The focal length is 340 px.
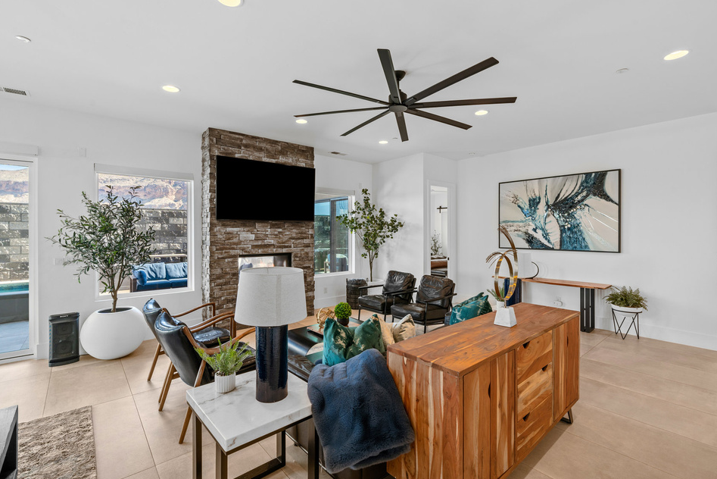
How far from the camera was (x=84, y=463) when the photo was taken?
2181 mm

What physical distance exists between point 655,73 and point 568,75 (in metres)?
0.74

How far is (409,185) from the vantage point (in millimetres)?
6270

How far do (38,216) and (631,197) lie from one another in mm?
7351

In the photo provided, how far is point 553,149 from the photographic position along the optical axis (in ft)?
17.3

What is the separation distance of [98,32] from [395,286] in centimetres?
444

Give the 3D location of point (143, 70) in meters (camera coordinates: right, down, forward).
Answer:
(-1.88, -1.49, 3.00)

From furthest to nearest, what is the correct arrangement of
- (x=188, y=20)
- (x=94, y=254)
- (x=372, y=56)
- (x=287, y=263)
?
(x=287, y=263) → (x=94, y=254) → (x=372, y=56) → (x=188, y=20)

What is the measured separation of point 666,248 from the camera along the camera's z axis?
14.1ft

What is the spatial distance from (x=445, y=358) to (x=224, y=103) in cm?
350

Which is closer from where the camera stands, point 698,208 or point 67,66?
point 67,66

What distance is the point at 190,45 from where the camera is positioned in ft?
8.54

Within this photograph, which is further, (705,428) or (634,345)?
(634,345)

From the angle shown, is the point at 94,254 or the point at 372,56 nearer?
the point at 372,56

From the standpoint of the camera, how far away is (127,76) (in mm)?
3126

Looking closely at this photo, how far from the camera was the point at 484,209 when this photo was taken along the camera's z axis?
620cm

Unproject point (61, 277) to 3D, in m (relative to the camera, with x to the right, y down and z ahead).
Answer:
(-3.45, 0.43, 4.05)

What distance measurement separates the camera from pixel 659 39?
245 cm

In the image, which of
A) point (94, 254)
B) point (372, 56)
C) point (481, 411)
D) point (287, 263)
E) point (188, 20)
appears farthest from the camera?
point (287, 263)

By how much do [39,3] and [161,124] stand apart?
2.44 metres

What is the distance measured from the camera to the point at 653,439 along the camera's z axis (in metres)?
2.35

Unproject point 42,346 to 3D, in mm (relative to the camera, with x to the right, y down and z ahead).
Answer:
(-3569, 1209, 3954)

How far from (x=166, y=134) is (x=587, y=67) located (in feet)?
16.2
